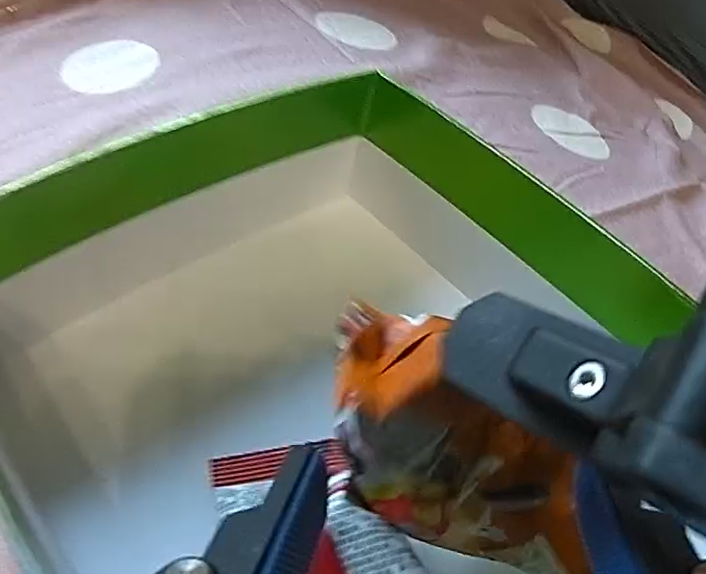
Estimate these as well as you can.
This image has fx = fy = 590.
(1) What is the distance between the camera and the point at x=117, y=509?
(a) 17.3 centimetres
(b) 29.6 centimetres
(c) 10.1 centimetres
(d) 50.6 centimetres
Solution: (a)
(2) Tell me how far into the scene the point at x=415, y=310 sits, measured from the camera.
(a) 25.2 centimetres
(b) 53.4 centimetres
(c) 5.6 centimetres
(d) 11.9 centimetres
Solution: (a)
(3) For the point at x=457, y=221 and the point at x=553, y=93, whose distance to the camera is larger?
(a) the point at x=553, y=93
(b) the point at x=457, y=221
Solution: (a)
